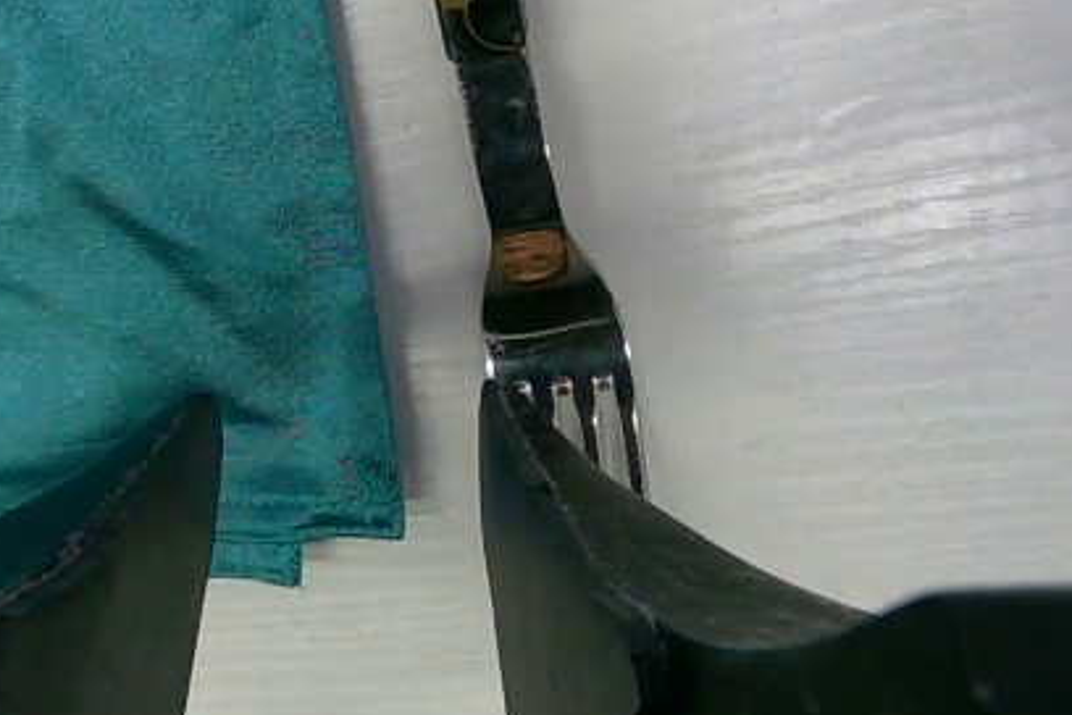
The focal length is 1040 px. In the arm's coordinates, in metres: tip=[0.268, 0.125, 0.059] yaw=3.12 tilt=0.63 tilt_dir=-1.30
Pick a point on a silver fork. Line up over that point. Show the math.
Silver fork: pixel (497, 85)
Spot straight below the gripper: (392, 337)
Error right in the image ~ 0.018 m
Error up in the image ~ 0.043 m
Image right, in the arm's axes = (cos(yaw), sin(yaw)) = (cos(3.12), sin(3.12)) = (-1.000, 0.022)
Image up, in the arm's axes = (-sin(yaw), cos(yaw)) = (-0.022, -1.000)
Move = error right * image right + error up * image up = 0.018 * (-1.000, 0.022) + 0.043 * (-0.022, -1.000) = (-0.019, -0.043) m
New position = tip + move = (0.268, 0.125) + (-0.019, -0.043) = (0.249, 0.082) m
Length of the move = sqrt((-0.019)**2 + (-0.043)**2) = 0.047 m
Already lined up (within 0.02 m)? 0.047 >= 0.02, so no
